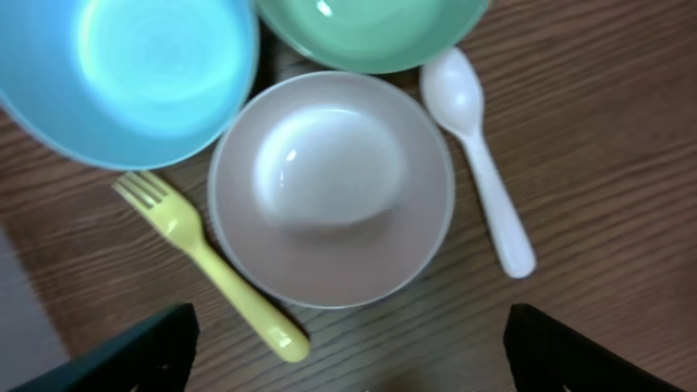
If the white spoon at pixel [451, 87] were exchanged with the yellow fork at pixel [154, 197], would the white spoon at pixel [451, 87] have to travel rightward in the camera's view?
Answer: no
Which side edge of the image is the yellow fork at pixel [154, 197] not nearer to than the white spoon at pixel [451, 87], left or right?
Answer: right
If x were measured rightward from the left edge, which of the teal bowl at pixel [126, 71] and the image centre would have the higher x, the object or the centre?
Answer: the centre
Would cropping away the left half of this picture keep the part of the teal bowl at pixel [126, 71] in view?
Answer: no
